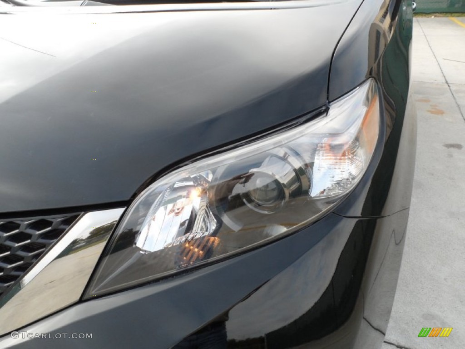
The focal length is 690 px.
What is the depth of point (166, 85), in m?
1.335
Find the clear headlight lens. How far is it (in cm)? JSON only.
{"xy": [243, 196], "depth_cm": 123.8}
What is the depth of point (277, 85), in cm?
130.2
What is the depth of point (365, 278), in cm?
127.5
